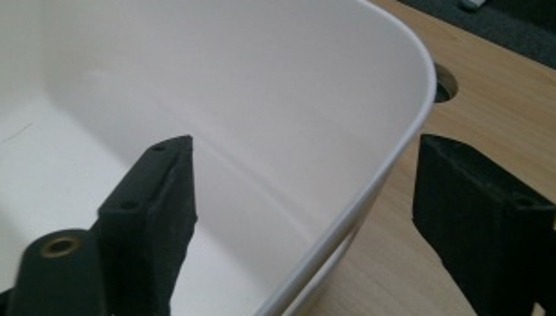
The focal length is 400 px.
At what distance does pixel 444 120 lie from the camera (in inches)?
12.32

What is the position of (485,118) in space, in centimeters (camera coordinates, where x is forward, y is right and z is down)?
(31.7, 16.4, -3.2)

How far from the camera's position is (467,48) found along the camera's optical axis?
0.366 m

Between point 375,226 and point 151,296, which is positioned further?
point 375,226

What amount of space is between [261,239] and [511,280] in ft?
0.549

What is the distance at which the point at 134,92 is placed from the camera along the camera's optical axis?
0.916 ft

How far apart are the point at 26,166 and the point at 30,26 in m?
0.091

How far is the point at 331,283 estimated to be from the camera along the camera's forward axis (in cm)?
23.6

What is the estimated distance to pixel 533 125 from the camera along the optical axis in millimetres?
316

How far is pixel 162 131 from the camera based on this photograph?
0.869ft

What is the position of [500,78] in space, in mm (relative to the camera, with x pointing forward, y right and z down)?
(346, 193, -70)

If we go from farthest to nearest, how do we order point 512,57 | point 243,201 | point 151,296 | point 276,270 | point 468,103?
point 512,57 > point 468,103 > point 243,201 > point 276,270 > point 151,296

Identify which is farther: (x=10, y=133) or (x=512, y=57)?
(x=512, y=57)

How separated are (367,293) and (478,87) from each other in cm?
20.8

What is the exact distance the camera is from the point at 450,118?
0.314 m

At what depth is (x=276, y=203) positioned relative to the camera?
23.9 centimetres

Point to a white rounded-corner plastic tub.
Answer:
(323, 98)

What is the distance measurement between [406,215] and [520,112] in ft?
0.481
